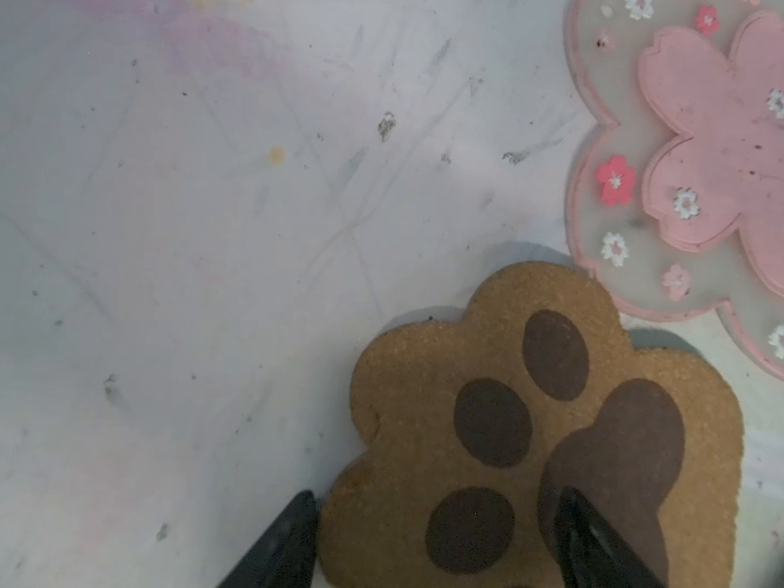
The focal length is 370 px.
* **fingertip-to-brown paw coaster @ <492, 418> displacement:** 0.7 in to the right, 0.3 in up, 0.7 in forward
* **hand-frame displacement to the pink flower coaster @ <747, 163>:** 4.5 in to the right, 2.6 in up, 2.9 in forward
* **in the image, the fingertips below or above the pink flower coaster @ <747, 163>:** below
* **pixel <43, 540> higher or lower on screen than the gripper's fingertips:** lower
